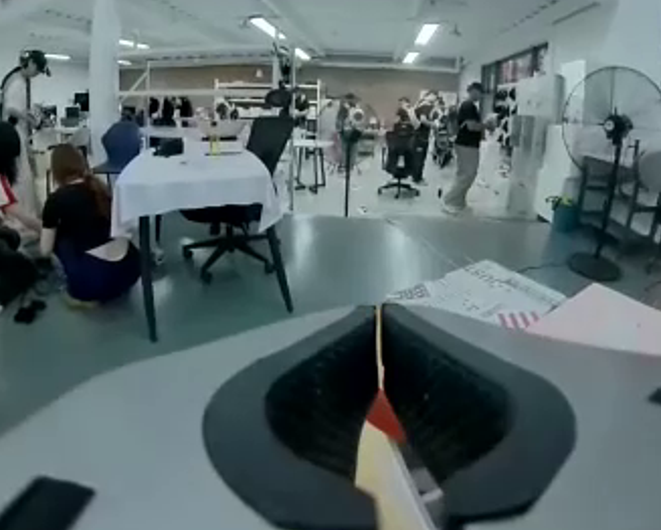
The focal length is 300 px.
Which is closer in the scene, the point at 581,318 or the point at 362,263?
the point at 581,318

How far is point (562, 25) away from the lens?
2.244m

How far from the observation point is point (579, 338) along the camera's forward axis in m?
0.339

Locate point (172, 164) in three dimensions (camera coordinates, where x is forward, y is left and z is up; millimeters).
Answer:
(1419, 807, 455)

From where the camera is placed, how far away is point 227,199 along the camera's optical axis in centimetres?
124.2

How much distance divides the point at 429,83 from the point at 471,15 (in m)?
1.491

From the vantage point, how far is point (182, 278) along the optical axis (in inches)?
74.79

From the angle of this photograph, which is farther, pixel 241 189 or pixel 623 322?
pixel 241 189

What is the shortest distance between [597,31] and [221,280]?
13.589ft

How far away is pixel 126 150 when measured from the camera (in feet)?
8.705

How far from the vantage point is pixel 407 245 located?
7.835 feet

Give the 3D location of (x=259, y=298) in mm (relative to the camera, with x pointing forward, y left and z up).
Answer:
(1771, 393, -192)

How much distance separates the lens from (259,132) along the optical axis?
1975 mm

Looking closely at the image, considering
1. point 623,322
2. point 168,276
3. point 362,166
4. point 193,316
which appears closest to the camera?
point 623,322

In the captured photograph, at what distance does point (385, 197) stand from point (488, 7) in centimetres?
308.6

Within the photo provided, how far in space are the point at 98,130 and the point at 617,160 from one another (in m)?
4.629

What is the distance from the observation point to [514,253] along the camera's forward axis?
214.9cm

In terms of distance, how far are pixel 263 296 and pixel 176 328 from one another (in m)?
0.489

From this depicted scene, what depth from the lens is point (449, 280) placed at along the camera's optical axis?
20.35 inches

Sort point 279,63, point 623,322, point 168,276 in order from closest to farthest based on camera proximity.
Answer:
1. point 623,322
2. point 168,276
3. point 279,63

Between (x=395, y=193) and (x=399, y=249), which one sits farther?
(x=395, y=193)

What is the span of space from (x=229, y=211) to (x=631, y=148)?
10.269 feet

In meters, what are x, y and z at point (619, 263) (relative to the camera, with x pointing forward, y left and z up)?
(1.768, -2.145, -0.163)
